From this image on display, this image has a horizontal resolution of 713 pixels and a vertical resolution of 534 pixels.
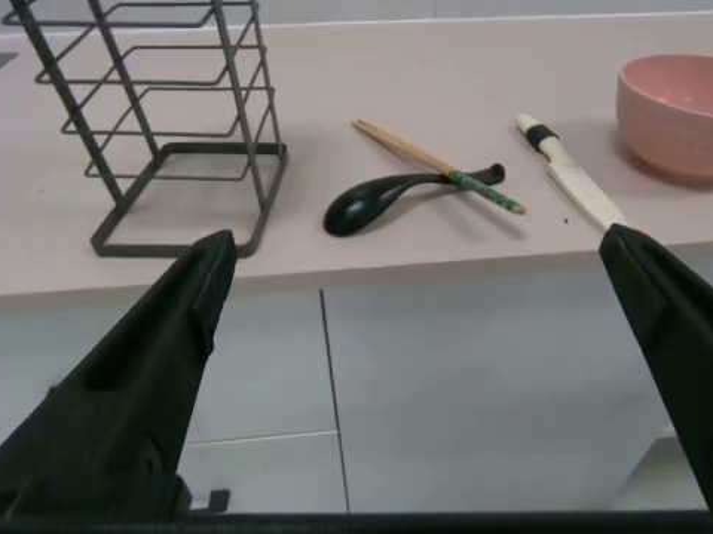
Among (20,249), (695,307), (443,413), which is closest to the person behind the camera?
(695,307)

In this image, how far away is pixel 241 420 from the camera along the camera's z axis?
45.7cm

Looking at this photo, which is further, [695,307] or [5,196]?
[5,196]

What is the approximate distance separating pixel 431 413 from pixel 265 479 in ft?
0.676

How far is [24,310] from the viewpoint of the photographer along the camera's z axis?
336 millimetres

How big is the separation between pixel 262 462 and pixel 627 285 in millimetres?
474

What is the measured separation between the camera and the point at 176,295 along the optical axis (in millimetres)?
104

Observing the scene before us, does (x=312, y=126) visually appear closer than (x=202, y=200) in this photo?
No

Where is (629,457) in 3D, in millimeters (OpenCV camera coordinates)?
(341, 239, 581)

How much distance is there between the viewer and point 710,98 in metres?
0.432

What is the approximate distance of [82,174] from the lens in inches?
17.24

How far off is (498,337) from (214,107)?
38.6cm

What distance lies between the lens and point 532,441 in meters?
0.526

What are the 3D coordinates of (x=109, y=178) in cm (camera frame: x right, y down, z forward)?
(-18.0, -6.5, 36.7)

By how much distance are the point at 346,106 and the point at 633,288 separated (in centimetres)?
47.3

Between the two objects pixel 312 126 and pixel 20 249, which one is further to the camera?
pixel 312 126

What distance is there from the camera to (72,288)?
32.9cm

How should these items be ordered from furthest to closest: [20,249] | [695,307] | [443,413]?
1. [443,413]
2. [20,249]
3. [695,307]

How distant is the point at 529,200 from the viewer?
38.1cm

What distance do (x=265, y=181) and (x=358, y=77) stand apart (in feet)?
0.876

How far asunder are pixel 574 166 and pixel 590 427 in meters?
0.296

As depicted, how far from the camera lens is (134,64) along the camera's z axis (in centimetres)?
66.0

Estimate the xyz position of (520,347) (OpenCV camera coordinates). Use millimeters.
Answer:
(142, 70, 410)
